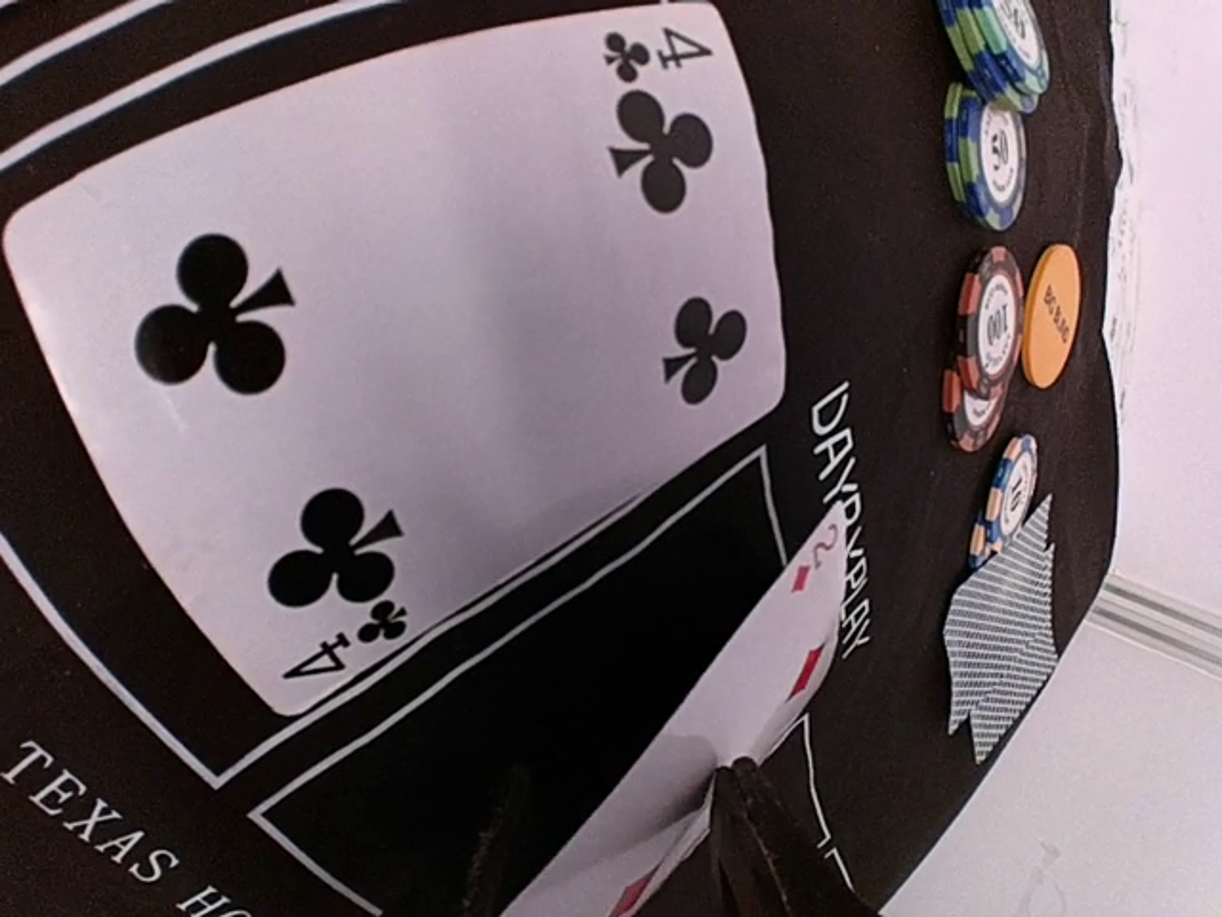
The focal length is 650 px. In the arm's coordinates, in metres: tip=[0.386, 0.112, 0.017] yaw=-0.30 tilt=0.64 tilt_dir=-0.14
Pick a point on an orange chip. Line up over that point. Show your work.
Orange chip: pixel (1054, 295)
Going straight down, the gripper lands at: (593, 760)
Error right in the picture ≈ 0.178 m
Error up in the picture ≈ 0.067 m
Picture right, in the arm's axes = (cos(yaw), sin(yaw)) = (cos(-0.30), sin(-0.30)) = (0.955, -0.296)
Picture up, in the arm's axes = (-sin(yaw), cos(yaw)) = (0.296, 0.955)
Move = error right · picture right + error up · picture up = 0.178 · (0.955, -0.296) + 0.067 · (0.296, 0.955) = (0.190, 0.011) m
Goal = tip + move = (0.386, 0.112) + (0.190, 0.011) = (0.576, 0.123) m
Distance to move = √(0.190² + 0.011²) = 0.190 m
Lined up before moving (within 0.02 m)? 0.190 ≥ 0.02, so no
